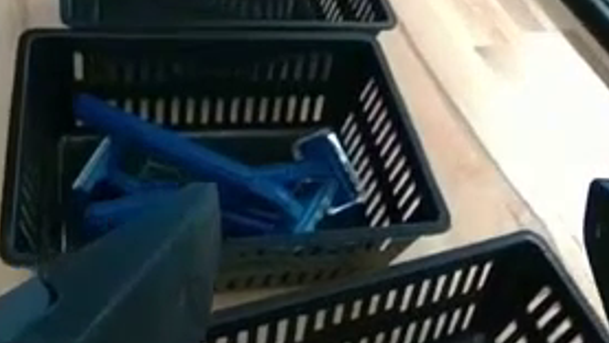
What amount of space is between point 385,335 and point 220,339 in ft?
0.223

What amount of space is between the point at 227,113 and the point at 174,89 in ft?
0.093

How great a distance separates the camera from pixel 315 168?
320 millimetres

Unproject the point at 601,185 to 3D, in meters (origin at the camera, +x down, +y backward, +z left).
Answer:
(0.002, -0.102, -0.043)

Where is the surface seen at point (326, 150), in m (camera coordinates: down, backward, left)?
(-0.010, -0.332, -0.011)

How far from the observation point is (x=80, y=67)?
307 mm

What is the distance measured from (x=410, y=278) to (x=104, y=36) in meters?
0.160

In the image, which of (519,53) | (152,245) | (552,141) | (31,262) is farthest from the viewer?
(519,53)

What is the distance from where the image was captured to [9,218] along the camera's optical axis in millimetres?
234

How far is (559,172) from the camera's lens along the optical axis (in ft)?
1.220

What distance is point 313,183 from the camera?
0.312 meters

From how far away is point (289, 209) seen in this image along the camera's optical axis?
0.290m

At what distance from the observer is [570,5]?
479 millimetres

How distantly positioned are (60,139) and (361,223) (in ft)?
0.442

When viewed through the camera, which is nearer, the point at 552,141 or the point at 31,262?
the point at 31,262

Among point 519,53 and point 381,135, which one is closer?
point 381,135

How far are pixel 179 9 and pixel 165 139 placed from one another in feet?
0.410

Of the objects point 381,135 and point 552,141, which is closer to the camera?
point 381,135

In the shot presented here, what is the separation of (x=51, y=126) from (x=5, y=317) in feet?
0.826

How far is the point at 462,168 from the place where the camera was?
36.2 centimetres

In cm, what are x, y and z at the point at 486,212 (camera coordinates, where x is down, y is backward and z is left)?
(1.9, -34.6, -8.9)

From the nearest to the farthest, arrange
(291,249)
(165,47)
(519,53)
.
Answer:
1. (291,249)
2. (165,47)
3. (519,53)

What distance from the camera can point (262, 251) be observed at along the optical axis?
0.853 ft
